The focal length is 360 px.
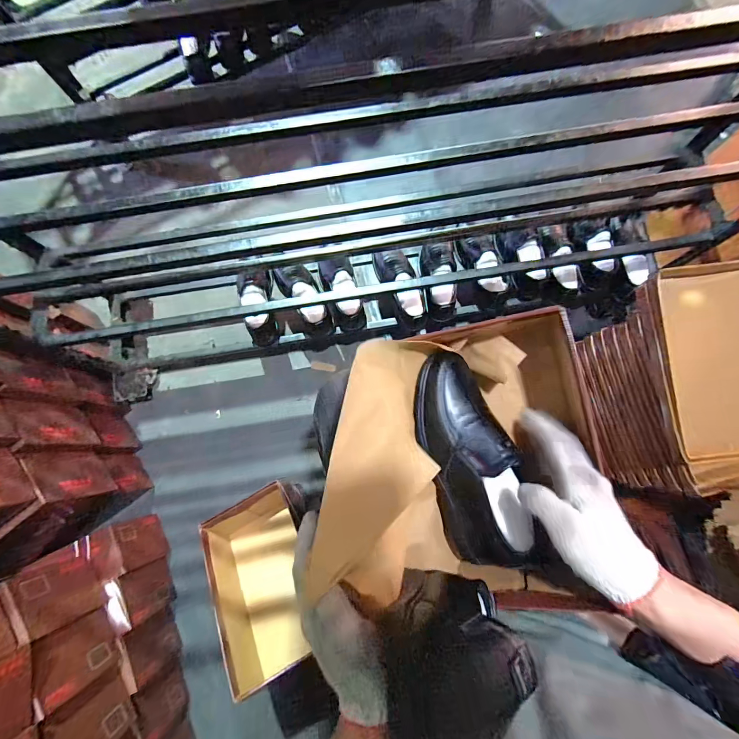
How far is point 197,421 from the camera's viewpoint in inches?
43.83

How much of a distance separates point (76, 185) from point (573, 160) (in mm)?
1661

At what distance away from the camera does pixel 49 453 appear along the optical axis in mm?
741

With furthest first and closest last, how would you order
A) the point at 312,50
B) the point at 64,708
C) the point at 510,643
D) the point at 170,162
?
1. the point at 312,50
2. the point at 170,162
3. the point at 64,708
4. the point at 510,643

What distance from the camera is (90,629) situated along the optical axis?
2.424ft

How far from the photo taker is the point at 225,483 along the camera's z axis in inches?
43.32

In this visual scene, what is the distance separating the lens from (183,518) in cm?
105.2

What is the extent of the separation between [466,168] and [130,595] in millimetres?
1523

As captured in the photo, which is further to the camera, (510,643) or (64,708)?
(64,708)

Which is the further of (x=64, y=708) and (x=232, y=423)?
(x=232, y=423)

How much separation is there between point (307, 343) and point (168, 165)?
0.863 metres

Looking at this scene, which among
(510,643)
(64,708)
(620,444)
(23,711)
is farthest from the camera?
(620,444)

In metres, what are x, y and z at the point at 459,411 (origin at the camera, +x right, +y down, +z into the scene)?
(0.113, 0.053, 0.456)

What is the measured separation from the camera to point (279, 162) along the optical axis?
1.332 meters

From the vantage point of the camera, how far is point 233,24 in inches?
46.74

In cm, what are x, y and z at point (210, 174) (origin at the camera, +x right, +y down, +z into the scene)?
(-57.5, -70.7, 130.9)

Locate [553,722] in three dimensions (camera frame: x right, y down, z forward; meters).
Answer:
(0.133, 0.255, 0.261)

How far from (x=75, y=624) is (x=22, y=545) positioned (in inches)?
7.94

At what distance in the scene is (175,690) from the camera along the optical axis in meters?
0.853

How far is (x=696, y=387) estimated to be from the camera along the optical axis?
2.508 ft

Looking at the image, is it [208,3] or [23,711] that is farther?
[208,3]

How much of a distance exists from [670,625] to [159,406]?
120.0cm

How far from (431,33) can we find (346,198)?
0.855m
